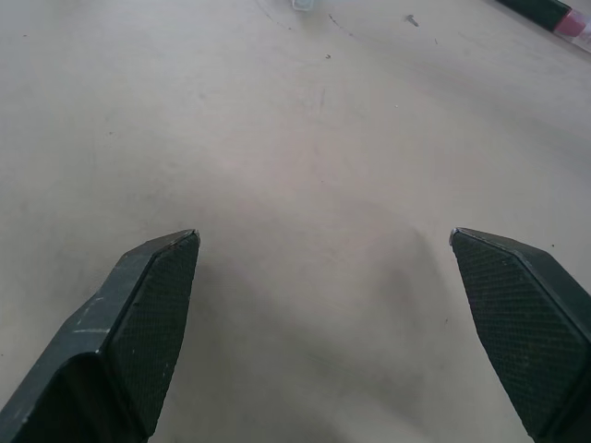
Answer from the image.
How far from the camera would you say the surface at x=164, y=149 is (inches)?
Approximately 4.6 inches.

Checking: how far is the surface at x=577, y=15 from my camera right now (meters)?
About 0.189 meters from the camera.

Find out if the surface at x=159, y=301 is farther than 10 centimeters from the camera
nope

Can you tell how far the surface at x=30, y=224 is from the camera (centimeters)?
9.9 centimeters.

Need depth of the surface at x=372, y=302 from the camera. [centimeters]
About 10.7 centimeters.

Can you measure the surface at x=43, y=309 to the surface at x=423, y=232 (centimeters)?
It comes to 11.1 centimeters.

